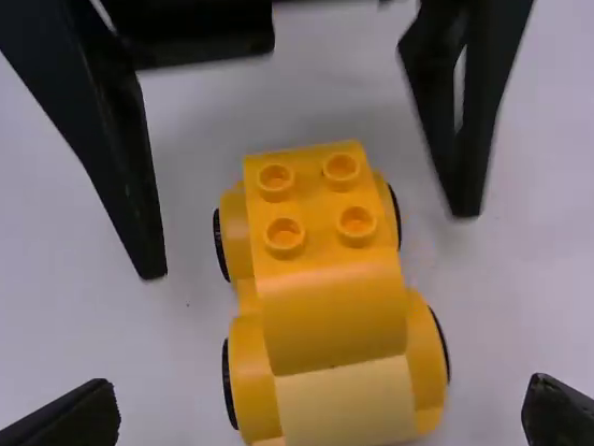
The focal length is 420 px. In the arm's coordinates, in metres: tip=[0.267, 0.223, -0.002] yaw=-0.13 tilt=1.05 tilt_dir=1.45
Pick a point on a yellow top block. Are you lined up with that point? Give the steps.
Yellow top block: at (331, 295)
Spot straight below the gripper: (319, 401)
Error right in the picture ≈ 0.004 m
Error up in the picture ≈ 0.018 m
Picture right, in the arm's axes = (cos(yaw), sin(yaw)) = (cos(-0.13), sin(-0.13)) = (0.992, -0.130)
Picture up, in the arm's axes = (-sin(yaw), cos(yaw)) = (0.130, 0.992)
Move = error right × picture right + error up × picture up = 0.004 × (0.992, -0.130) + 0.018 × (0.130, 0.992) = (0.006, 0.017) m
New position = tip + move = (0.267, 0.223) + (0.006, 0.017) = (0.273, 0.240) m
Length of the move = √(0.006² + 0.017²) = 0.018 m
Lined up (within 0.02 m)? 0.018 < 0.02, so yes
